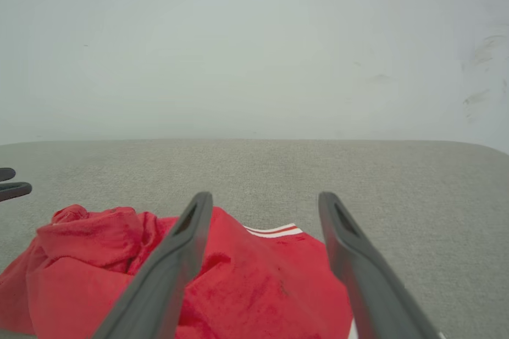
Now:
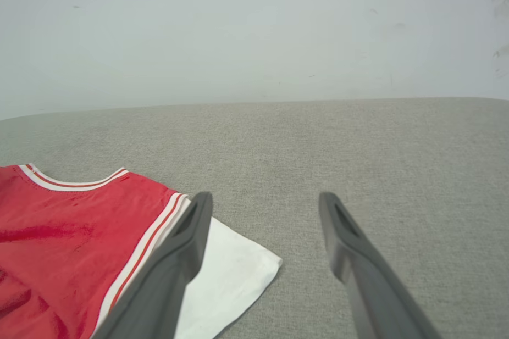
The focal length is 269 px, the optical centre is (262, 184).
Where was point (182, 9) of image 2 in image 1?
[182, 52]
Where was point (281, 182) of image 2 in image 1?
[269, 215]
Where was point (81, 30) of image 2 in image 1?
[86, 65]
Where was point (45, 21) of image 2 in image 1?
[52, 55]
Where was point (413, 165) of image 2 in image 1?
[389, 202]
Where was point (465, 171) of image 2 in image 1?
[435, 208]
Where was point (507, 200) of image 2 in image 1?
[473, 236]
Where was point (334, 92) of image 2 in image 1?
[320, 131]
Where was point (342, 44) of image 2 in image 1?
[327, 90]
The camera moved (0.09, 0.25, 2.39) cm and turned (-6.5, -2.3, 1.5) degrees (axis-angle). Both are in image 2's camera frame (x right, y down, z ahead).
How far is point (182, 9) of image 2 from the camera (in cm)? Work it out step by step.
Match in image 1: (182, 52)
Lens distortion: small
With the camera's turn undone = (182, 52) rotated by (6.5, 2.3, -1.5) degrees = (185, 16)
Shift in y = 16 − 9 = 7 px, too small to triangulate
Depth ≈ 51.5 cm
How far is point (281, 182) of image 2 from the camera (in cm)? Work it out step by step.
Match in image 1: (269, 215)
Lens distortion: small
With the camera's turn undone = (269, 215) rotated by (6.5, 2.3, -1.5) degrees = (280, 184)
Shift in y = 184 − 182 = 2 px, too small to triangulate
Depth ≈ 28.7 cm
